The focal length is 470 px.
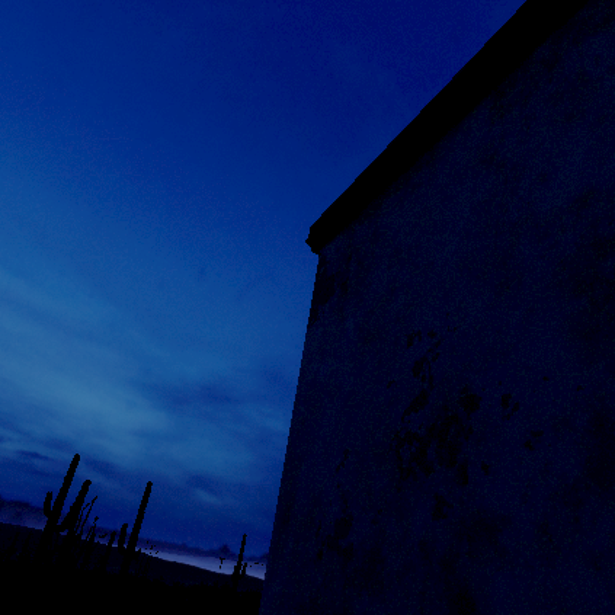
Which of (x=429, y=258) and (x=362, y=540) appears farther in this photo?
(x=429, y=258)

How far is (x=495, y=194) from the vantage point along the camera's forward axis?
6.95 ft

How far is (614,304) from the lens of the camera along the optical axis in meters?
1.39

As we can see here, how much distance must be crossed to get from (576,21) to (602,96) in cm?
56

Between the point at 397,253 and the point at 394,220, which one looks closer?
the point at 397,253

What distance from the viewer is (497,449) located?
1.53 metres

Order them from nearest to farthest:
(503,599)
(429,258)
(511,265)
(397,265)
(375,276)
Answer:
(503,599)
(511,265)
(429,258)
(397,265)
(375,276)

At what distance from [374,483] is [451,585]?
0.60 metres

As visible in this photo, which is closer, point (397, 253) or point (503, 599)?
point (503, 599)

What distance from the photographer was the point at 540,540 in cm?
128

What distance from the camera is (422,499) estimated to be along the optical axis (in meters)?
1.74

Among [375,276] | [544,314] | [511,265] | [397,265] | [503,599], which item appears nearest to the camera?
[503,599]

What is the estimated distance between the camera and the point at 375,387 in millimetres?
2323

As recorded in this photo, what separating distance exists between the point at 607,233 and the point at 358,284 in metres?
1.58

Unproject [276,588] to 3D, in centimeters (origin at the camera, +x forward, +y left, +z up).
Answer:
(237, 16, -150)

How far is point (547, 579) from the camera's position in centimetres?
121

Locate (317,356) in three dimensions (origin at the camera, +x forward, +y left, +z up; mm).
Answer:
(3056, -79, -336)

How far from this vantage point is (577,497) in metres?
1.24

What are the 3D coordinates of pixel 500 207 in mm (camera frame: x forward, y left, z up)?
(2045, -850, 429)

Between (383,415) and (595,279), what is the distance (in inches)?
42.4

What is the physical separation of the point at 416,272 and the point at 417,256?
102 millimetres

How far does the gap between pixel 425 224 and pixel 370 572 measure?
173 centimetres

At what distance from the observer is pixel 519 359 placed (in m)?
1.61
